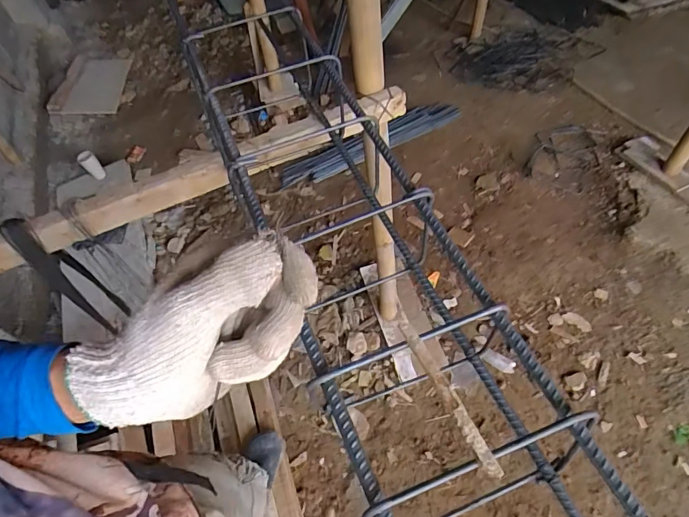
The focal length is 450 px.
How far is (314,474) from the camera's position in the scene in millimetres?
1354

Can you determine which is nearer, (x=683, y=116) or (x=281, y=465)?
(x=281, y=465)

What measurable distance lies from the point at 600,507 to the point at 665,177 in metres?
1.251

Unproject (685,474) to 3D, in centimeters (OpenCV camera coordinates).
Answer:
(94.0, 59.4, 125.3)

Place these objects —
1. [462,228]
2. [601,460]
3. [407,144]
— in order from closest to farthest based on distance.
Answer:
[601,460]
[462,228]
[407,144]

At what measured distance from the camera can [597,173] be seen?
186.7cm

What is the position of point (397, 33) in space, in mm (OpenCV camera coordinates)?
(294, -1242, 2516)

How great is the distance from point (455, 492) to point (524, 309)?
656 mm

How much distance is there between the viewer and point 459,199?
189.2cm

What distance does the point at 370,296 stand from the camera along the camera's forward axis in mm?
1654

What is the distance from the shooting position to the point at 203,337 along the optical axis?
0.828 feet

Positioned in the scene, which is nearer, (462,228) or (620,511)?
(620,511)

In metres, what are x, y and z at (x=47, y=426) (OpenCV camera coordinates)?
(-0.204, 0.115, 0.312)

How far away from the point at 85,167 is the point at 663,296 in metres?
2.559

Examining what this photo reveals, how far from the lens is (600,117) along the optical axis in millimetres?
2067

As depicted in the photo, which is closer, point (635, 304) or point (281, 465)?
point (281, 465)

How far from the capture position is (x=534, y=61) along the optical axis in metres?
2.326

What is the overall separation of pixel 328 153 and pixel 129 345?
1853 mm

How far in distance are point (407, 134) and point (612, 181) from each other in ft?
2.890

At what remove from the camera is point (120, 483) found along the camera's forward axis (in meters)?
0.385

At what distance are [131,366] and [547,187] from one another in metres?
1.901

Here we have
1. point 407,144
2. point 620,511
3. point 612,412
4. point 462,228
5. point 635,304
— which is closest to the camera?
point 620,511

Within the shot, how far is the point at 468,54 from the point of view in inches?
96.47
